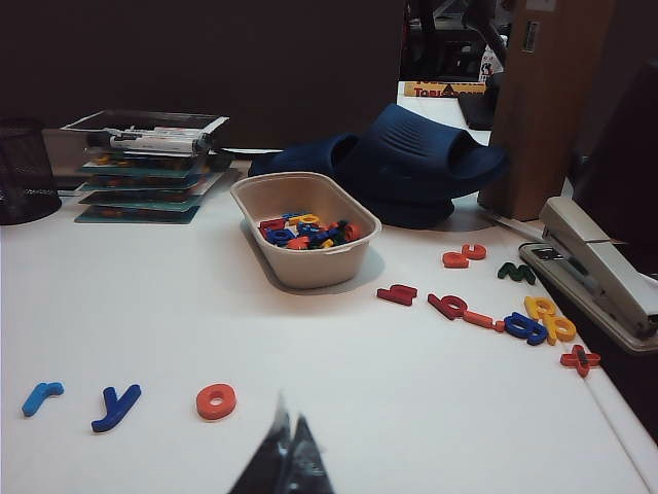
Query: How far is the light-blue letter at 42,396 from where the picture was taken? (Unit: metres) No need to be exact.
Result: approx. 0.30 metres
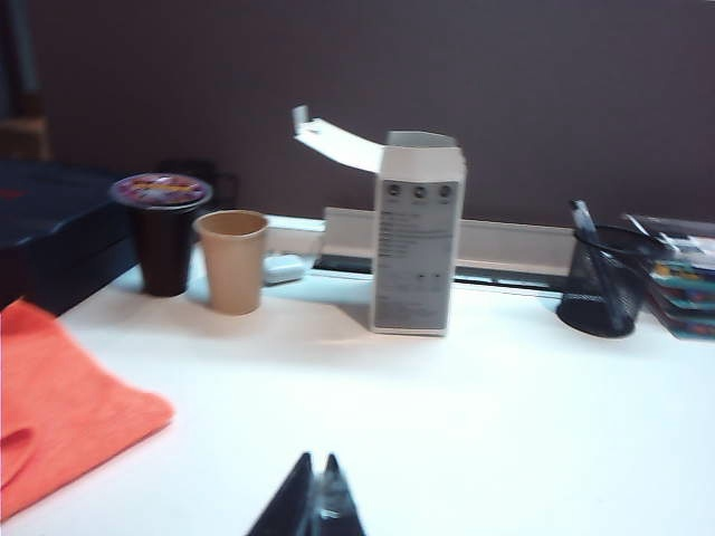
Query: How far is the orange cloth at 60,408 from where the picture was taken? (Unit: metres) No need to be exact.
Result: approx. 0.38 metres
